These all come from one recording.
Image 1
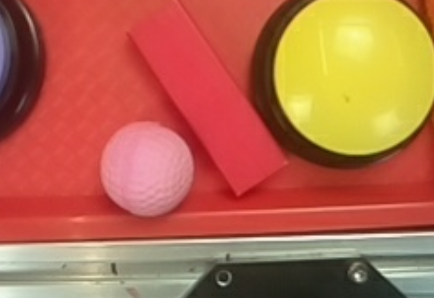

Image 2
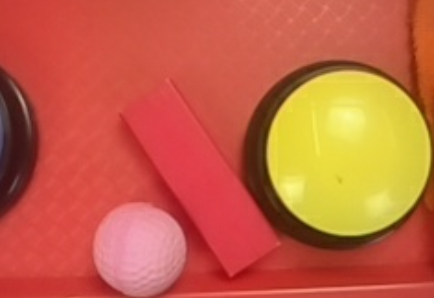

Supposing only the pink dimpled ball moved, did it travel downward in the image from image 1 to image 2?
yes

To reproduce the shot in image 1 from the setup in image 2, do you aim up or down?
down

